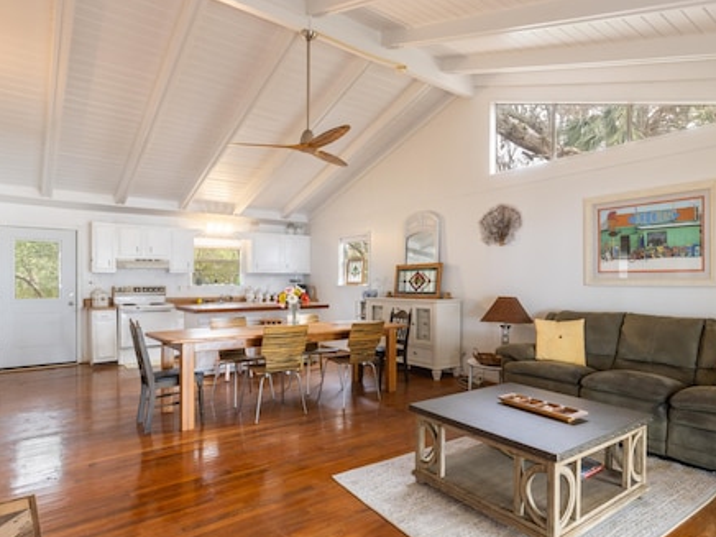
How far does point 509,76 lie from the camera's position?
5414mm

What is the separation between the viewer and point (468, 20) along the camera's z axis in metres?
3.88

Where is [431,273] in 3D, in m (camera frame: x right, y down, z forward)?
(1.00, 0.07, 6.39)

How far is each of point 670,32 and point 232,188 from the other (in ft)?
20.2

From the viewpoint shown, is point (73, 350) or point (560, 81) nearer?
point (560, 81)

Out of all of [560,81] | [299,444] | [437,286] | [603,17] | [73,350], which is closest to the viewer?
[603,17]

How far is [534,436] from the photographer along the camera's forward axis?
2401 mm

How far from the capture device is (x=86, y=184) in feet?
23.7

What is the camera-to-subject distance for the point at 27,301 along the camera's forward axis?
7.16 m

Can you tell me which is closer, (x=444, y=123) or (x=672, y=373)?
(x=672, y=373)

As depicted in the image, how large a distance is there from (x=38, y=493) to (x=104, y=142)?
4.51m

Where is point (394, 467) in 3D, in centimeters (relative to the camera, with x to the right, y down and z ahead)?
(26, 134, 321)

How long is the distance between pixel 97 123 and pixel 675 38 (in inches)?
231

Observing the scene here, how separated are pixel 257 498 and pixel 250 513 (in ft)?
0.57

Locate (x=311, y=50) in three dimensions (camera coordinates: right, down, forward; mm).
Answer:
(-453, -2204, 4984)

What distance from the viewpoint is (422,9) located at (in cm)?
399

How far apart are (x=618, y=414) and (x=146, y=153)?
6.16 meters

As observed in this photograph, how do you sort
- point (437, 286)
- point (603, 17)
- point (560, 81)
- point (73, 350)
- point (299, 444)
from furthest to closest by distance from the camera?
point (73, 350)
point (437, 286)
point (560, 81)
point (299, 444)
point (603, 17)

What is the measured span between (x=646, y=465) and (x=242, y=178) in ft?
21.3

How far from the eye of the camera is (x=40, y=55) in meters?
4.77

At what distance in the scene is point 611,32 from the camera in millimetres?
3704

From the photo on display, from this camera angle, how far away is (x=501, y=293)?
556 cm
